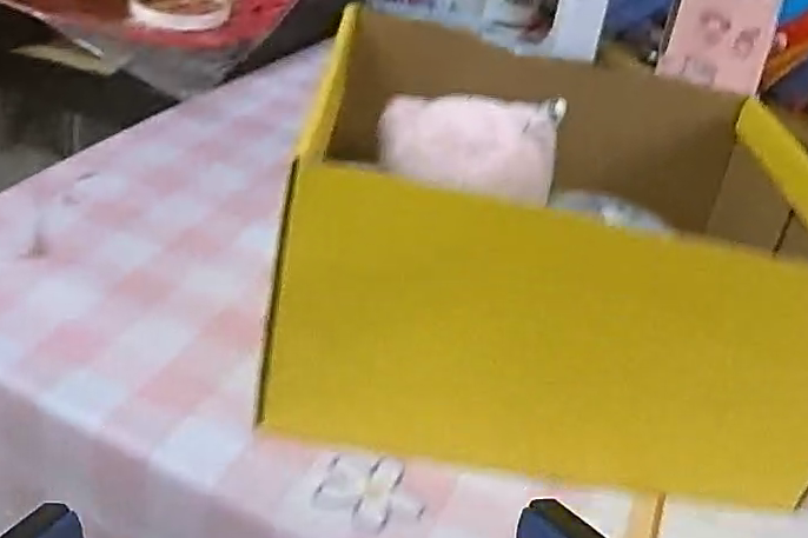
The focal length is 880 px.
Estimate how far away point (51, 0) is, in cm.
62.2
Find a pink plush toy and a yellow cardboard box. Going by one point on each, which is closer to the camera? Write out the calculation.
Pink plush toy: at (492, 147), depth: about 36.0 cm
Yellow cardboard box: at (434, 323), depth: about 30.2 cm
Compare the depths: 30.2 < 36.0
Closer to the camera: yellow cardboard box
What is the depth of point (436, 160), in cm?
36.5
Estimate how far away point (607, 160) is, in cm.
47.2
